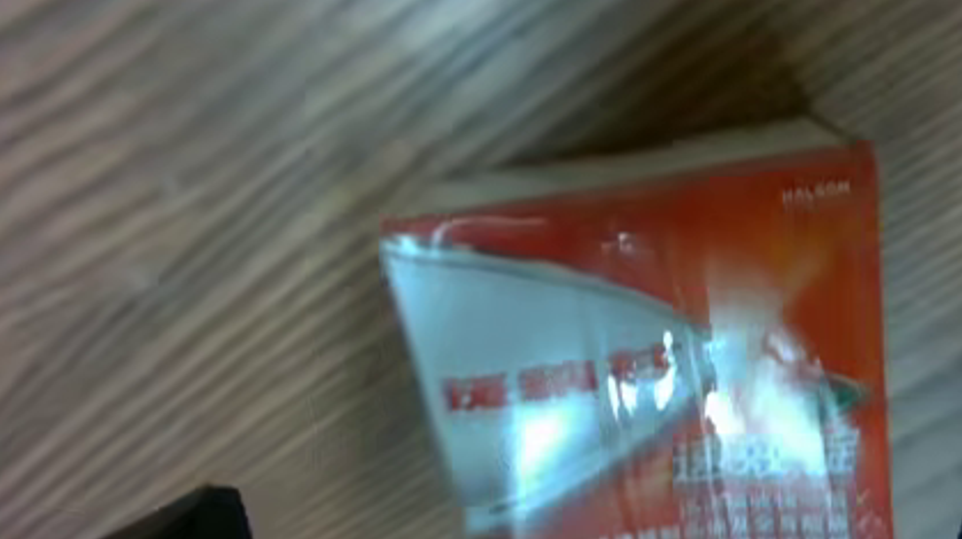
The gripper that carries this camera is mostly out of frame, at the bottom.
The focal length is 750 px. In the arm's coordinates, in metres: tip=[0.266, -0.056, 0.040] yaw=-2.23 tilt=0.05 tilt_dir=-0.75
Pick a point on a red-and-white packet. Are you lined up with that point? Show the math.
Red-and-white packet: at (641, 313)
Spot straight below the gripper: (591, 427)
Error right in the image ≈ 0.007 m
Error up in the image ≈ 0.020 m
Image right, in the arm's axes = (cos(yaw), sin(yaw)) = (cos(-2.23), sin(-2.23)) = (-0.612, -0.790)
Image up, in the arm's axes = (-sin(yaw), cos(yaw)) = (0.790, -0.612)
Move = error right × image right + error up × image up = 0.007 × (-0.612, -0.790) + 0.020 × (0.790, -0.612) = (0.012, -0.018) m
Target = tip + move = (0.266, -0.056) + (0.012, -0.018) = (0.278, -0.074) m
Distance to move = √(0.012² + (-0.018)²) = 0.022 m
Lined up (within 0.02 m)? 0.022 ≥ 0.02, so no
